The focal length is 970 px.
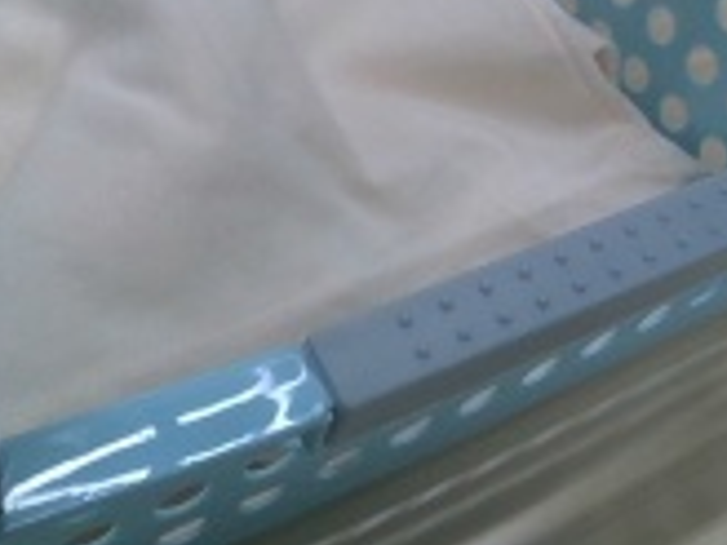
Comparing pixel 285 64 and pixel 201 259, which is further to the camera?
pixel 285 64

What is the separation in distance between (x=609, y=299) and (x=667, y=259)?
11 millimetres

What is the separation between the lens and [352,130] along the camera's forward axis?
21.6 cm

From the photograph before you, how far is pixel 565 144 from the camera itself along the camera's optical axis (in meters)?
0.228

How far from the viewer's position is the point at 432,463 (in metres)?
0.201

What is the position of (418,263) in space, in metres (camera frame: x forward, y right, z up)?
(0.204, 0.011, 0.002)

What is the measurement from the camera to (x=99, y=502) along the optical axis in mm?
102

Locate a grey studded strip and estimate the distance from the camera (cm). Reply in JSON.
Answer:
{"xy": [556, 290], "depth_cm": 12.5}

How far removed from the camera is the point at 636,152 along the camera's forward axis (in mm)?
229

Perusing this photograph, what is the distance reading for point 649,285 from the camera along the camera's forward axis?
131mm

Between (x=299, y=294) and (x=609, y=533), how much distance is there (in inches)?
3.15

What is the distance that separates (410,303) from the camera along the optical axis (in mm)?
119

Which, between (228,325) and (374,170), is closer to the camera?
(228,325)

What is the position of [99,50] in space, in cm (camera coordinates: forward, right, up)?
(20.4, -5.7, 4.8)

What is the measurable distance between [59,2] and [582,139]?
0.125 m

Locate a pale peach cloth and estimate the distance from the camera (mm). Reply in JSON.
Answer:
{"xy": [183, 90], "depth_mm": 191}

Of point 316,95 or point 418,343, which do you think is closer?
point 418,343

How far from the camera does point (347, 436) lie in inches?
4.73

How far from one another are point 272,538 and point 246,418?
3.36 inches
